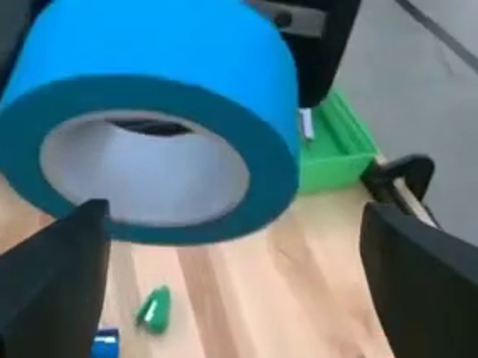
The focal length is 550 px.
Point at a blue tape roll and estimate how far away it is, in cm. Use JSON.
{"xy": [148, 49], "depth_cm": 8.7}
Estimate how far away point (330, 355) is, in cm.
46.1
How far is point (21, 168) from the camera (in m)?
0.107
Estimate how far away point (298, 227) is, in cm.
56.8
